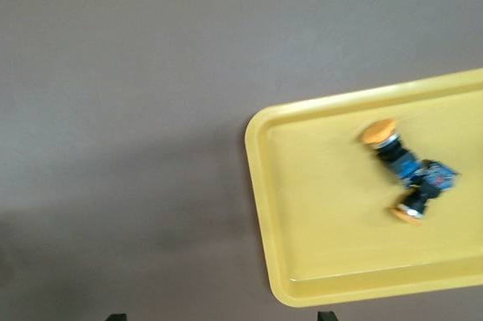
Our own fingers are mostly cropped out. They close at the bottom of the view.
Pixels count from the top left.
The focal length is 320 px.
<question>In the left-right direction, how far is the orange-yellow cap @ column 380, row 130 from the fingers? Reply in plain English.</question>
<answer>For the orange-yellow cap @ column 380, row 130: 6.3 inches to the right.</answer>
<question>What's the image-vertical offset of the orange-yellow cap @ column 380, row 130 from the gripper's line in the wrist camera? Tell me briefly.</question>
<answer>A correction of 4.5 inches up.</answer>
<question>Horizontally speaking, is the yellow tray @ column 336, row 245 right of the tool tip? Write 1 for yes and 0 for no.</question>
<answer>1</answer>
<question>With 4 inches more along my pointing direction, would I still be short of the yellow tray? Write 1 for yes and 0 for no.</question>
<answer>1</answer>
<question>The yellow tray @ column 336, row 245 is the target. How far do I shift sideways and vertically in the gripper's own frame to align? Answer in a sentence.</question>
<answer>To line the gripper up with the yellow tray @ column 336, row 245 in its own frame, it should move 5.4 inches to the right and 1.2 inches down.</answer>
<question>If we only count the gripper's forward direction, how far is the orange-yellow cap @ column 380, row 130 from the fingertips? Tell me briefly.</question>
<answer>7.8 inches.</answer>
